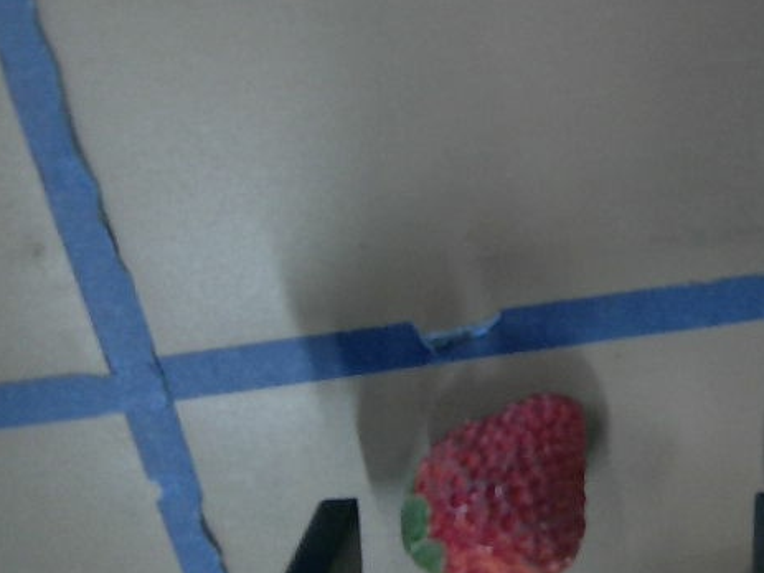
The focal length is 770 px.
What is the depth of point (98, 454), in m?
0.152
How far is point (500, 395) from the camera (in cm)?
15.0
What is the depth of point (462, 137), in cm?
13.2
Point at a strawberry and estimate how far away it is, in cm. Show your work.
Location: (495, 506)
Edges: (413, 557), (584, 454)
Size in the image = √((584 - 413)² + (557 - 454)²) = 200 px
True size ≈ 3.6 cm
Depth = focal length × true size / size in the image = 770 × 3.6 / 200 = 13.9 cm
